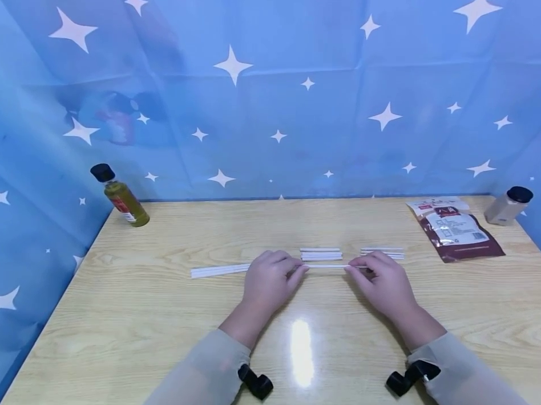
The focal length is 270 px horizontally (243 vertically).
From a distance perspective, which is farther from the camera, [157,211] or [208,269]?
[157,211]

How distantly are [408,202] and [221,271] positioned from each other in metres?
0.485

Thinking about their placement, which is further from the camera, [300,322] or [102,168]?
[102,168]

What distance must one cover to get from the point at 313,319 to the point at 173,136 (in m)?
0.483

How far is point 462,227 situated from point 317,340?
0.421 m

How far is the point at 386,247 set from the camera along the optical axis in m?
0.572

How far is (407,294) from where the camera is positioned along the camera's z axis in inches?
17.08

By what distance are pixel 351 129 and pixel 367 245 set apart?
280mm

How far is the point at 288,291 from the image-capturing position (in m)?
0.480

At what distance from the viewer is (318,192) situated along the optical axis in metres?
0.684

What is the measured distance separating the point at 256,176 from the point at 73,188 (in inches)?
15.39

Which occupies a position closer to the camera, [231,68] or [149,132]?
[231,68]

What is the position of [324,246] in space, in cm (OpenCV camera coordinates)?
(12.2, 10.9, 59.2)

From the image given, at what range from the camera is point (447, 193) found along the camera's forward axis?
0.675 meters

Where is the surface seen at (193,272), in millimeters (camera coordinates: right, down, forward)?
(-158, 161, 568)

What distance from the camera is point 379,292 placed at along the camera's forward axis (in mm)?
446

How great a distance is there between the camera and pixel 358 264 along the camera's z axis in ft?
1.639

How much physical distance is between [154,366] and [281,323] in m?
0.218

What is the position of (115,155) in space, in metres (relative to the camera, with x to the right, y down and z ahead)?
(-0.341, -0.116, 0.619)

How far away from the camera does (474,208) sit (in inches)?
25.36

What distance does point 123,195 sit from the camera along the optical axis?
0.599m
